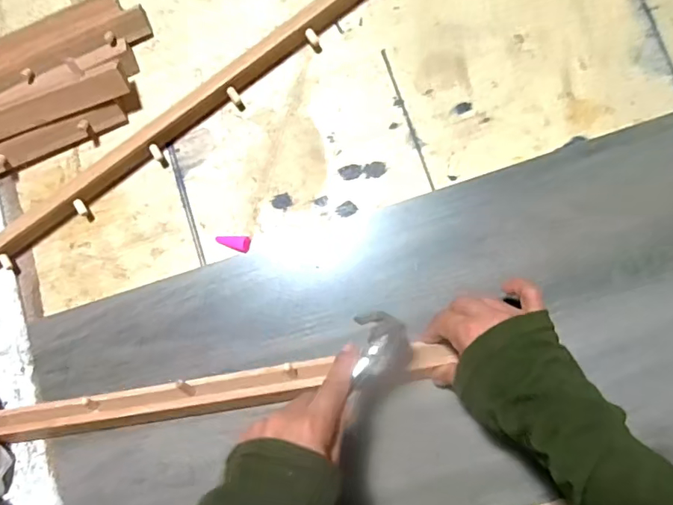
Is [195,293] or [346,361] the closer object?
[346,361]

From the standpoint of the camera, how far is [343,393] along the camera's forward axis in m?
0.359

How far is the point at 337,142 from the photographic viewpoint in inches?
19.79

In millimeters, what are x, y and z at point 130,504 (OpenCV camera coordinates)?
(-204, 249, 468)

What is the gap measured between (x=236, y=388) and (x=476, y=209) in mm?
276

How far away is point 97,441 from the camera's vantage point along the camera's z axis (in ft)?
1.551

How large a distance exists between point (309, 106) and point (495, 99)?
178 mm

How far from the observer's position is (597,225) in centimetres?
45.8

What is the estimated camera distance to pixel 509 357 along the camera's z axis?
1.165 feet

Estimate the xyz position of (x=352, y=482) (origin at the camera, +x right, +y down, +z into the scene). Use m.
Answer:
(0.013, 0.205, 0.431)

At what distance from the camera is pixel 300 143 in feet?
1.663

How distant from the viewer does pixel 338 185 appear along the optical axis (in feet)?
1.628

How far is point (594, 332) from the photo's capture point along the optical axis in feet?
1.434

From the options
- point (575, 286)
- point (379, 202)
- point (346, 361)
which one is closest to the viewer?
point (346, 361)

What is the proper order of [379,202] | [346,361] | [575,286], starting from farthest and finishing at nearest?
1. [379,202]
2. [575,286]
3. [346,361]

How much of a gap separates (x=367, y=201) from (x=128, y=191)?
0.247 metres

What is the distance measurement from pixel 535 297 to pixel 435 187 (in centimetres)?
14.6

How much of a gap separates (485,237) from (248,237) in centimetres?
22.3

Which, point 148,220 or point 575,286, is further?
point 148,220

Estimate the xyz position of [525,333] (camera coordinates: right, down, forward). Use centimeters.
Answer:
(13.7, 6.0, 37.1)

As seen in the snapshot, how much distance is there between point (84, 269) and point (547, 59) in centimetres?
49.7

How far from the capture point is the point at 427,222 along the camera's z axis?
481 mm
